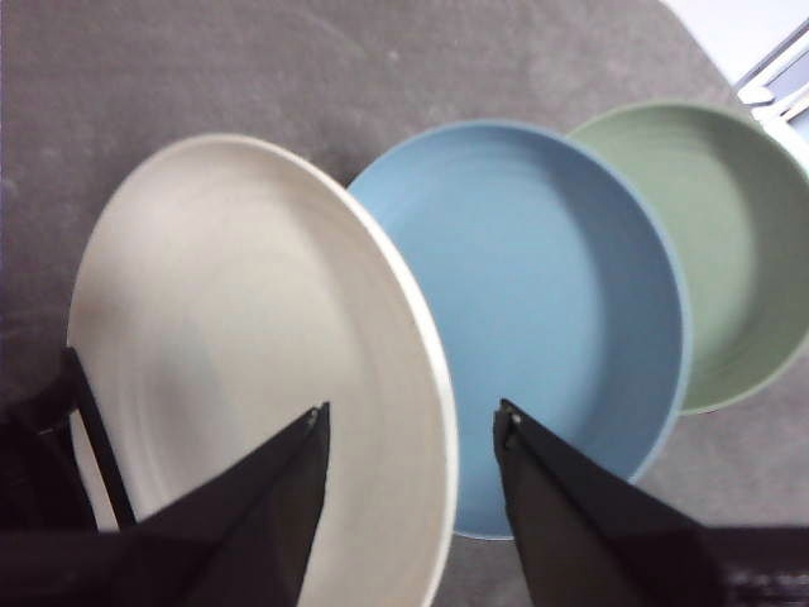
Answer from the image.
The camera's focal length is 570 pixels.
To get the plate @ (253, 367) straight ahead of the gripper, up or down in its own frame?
Down

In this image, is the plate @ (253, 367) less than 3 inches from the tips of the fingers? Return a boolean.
False

